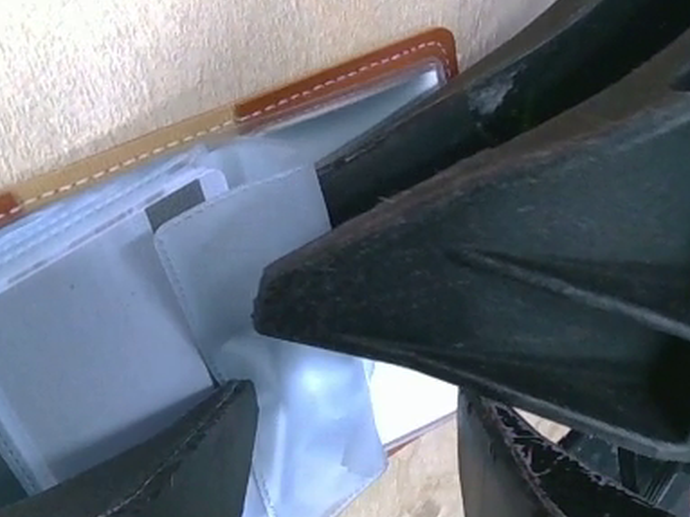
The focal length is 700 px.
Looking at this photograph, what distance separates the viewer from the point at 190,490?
0.098m

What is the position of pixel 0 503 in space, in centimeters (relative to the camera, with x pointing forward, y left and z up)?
(13.0, 6.3, -4.5)

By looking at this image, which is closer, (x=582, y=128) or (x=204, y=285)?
(x=582, y=128)

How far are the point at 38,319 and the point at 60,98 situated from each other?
0.127ft

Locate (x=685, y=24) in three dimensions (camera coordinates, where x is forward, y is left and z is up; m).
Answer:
(0.128, -0.064, 0.044)

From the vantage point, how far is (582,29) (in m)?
0.128

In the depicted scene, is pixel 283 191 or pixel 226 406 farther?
pixel 283 191

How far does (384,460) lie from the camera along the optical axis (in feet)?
0.600

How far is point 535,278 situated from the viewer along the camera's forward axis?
0.112 metres

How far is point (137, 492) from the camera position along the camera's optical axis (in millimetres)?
86

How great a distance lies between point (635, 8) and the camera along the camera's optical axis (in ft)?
0.415

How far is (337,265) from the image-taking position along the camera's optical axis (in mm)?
117

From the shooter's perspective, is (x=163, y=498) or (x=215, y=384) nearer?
(x=163, y=498)

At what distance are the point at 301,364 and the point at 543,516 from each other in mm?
89

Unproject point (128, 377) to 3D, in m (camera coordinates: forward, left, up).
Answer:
(0.139, 0.042, -0.023)

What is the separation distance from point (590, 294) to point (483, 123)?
42mm

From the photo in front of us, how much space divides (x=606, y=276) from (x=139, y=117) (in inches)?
3.46

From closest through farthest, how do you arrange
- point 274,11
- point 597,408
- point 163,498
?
point 163,498
point 597,408
point 274,11

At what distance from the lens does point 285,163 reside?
152 mm

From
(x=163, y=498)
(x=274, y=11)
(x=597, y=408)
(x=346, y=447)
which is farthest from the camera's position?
(x=346, y=447)

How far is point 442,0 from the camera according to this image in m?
0.168

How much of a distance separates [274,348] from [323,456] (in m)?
0.034
